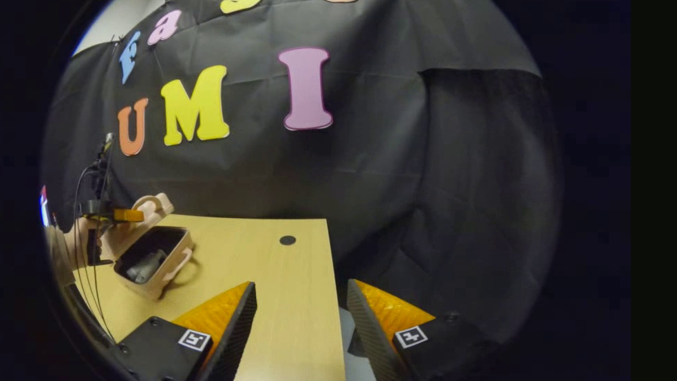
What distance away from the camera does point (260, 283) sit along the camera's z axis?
53.5cm

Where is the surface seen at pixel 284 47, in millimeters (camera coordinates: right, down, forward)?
(-159, -583, 642)

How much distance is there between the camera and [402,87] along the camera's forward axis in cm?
76.0

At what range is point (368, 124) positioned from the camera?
0.792 meters

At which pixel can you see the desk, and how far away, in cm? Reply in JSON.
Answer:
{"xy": [280, 294], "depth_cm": 51.0}

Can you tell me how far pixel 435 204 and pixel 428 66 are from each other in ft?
2.013

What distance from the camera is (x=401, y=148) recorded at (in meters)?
0.829

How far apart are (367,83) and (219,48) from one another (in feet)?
1.878

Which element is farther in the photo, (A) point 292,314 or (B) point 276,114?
(B) point 276,114

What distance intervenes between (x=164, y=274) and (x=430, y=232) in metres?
0.968

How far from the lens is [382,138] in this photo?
2.684ft

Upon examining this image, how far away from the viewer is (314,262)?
652mm

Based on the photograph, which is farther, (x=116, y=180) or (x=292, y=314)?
(x=116, y=180)

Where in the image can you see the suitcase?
(153, 258)

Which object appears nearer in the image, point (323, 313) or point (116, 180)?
point (323, 313)

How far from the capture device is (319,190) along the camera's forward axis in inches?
33.66

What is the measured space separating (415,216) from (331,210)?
0.385 meters

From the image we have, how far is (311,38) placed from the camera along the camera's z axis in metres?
0.639

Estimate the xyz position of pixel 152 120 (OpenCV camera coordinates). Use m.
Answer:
(-0.759, -0.362, 0.671)
